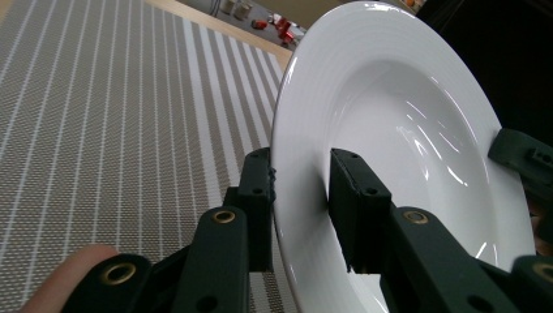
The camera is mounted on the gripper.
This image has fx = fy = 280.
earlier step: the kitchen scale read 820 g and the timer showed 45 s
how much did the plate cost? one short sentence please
i can't tell the plate's price from a photo.
How far does the camera sit from the round white ceramic deep plate near (390, 129)? (in centimeters) Round it.
approximately 18cm
Could you estimate how far the point at (148, 256) is from the camera? (in centimeters) Round it.
approximately 18cm
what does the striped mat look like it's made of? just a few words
woven plastic or fabric
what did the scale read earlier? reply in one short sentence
the scale read 820 g.
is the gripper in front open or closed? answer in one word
open
